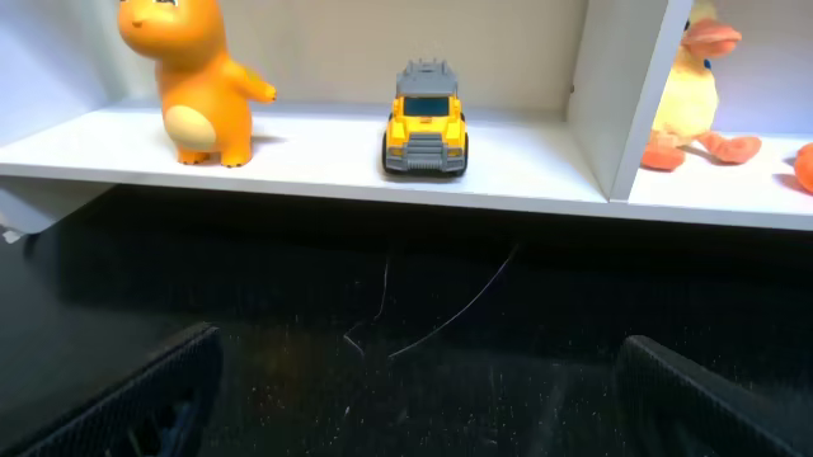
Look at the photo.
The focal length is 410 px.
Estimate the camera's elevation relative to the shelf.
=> 6 inches
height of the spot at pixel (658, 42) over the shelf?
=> 4 inches
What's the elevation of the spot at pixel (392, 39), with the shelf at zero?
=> 3 inches
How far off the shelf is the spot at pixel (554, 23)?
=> 3 inches
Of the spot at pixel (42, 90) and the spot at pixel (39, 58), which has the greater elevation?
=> the spot at pixel (39, 58)
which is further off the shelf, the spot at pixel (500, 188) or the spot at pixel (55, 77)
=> the spot at pixel (55, 77)
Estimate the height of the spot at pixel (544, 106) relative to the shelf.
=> 0 inches
